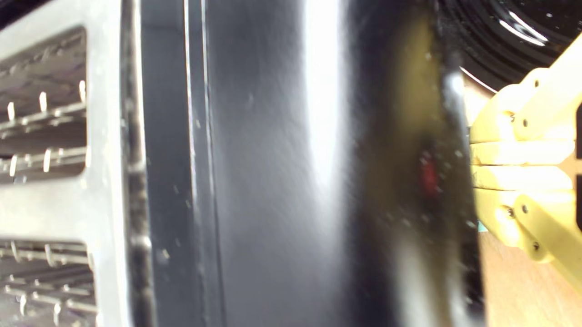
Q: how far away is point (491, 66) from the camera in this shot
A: 31.2 centimeters
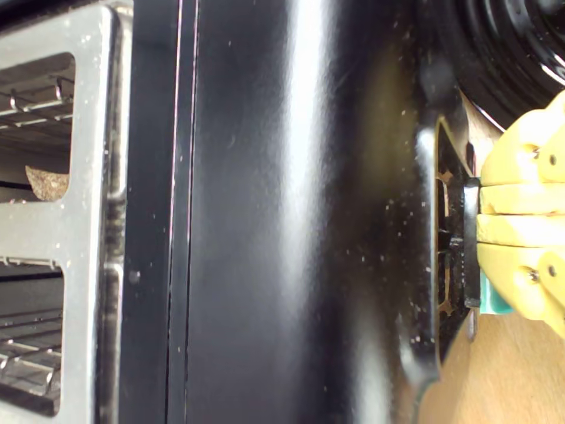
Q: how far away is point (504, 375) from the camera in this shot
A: 35.2 centimeters
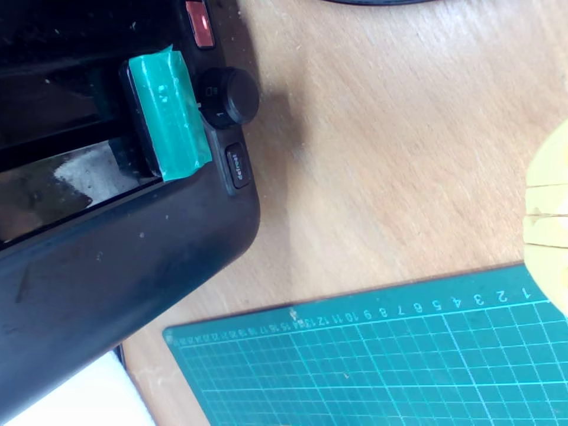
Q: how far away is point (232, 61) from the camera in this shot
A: 33.5 centimeters
